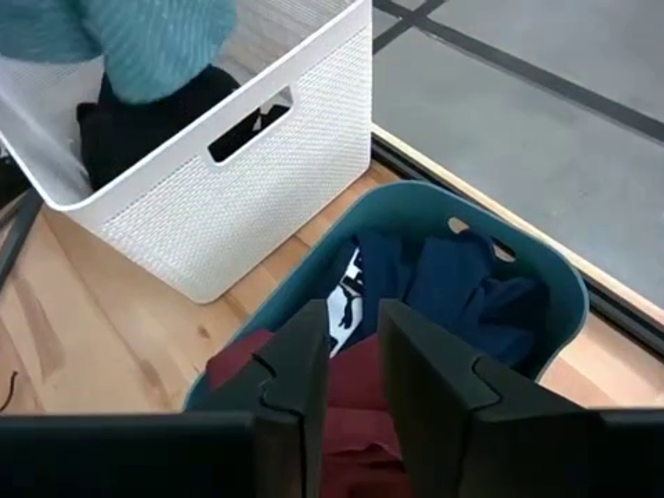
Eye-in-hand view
(1) What's the depth to the spot at pixel (469, 136)? Answer in a sentence.
Solution: The camera sees the spot at pixel (469, 136) at a depth of 1.72 metres.
(2) What's the depth of the spot at pixel (603, 83) in this frame? Answer in a sentence.
Solution: Along the camera's viewing axis, the spot at pixel (603, 83) is 1.74 metres out.
(3) what depth is the spot at pixel (249, 40) at
Answer in a sentence.
Solution: Looking through the camera, the spot at pixel (249, 40) is about 0.57 metres away.
(4) Would the spot at pixel (519, 150) be farther from the viewpoint than the spot at pixel (223, 222)? Write 1 for yes and 0 for no.
Solution: 1
(5) Estimate how far from the lens the spot at pixel (616, 28) is. Answer in a sentence.
Solution: From the viewpoint of this photo, the spot at pixel (616, 28) is 1.88 metres away.
(6) Compute the depth of the spot at pixel (257, 204) in camera coordinates. Answer in a sentence.
Solution: The spot at pixel (257, 204) appears at a camera distance of 0.42 metres.
(7) The spot at pixel (469, 136) and the spot at pixel (603, 83): distance? Answer in a sentence.
Solution: The Euclidean distance from the spot at pixel (469, 136) to the spot at pixel (603, 83) measures 0.56 metres.
